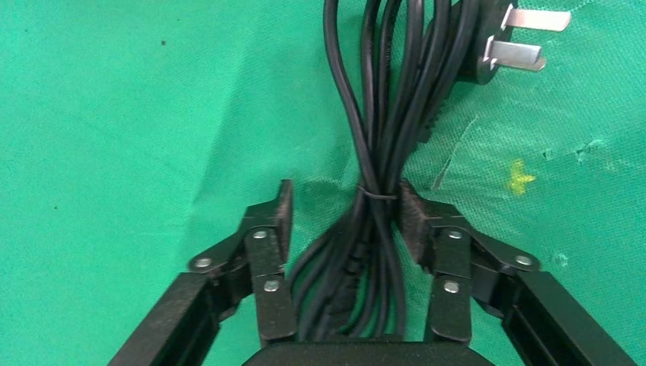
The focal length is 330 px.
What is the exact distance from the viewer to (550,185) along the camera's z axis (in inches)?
5.81

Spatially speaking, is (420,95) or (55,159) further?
(55,159)

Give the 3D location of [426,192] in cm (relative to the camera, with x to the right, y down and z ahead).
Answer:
(5.1, 0.3, 16.3)

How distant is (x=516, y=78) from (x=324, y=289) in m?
0.131

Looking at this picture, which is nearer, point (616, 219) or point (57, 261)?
point (616, 219)

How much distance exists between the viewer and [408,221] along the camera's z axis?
0.469 ft

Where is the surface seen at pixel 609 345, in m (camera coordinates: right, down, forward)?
(0.068, 0.038, 0.079)

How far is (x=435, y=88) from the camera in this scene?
13.3 centimetres

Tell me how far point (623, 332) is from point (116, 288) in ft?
0.898

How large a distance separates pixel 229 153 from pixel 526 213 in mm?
150

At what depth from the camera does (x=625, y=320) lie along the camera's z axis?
0.492ft

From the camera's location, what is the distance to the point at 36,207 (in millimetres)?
218

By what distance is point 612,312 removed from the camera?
0.148 metres

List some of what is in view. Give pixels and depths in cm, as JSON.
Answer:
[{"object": "coil", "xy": [375, 191], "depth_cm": 14.9}]

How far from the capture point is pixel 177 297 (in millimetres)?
94

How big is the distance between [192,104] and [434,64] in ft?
0.417

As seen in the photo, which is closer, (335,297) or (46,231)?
(335,297)

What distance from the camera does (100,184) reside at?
204mm
